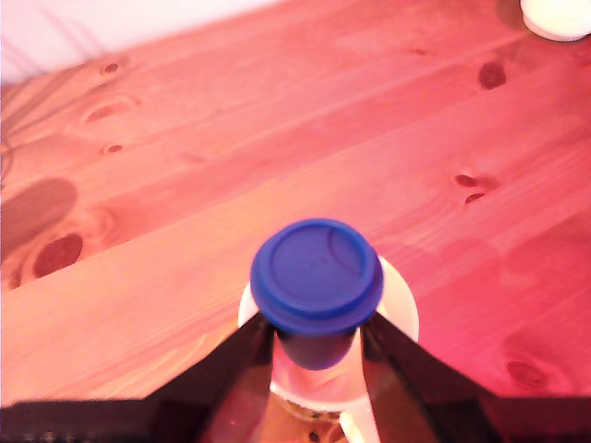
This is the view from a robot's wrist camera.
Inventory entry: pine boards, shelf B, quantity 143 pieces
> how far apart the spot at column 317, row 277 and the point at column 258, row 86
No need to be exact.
34cm
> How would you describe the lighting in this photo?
The scene is brightly lit with a strong pink and red tint.
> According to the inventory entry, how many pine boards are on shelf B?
There are 143 pieces of pine board on shelf B.
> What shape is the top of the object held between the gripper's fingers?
Round
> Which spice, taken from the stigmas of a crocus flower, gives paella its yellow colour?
Saffron
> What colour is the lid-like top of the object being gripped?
Blue
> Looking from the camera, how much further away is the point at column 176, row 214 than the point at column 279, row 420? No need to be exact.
8cm
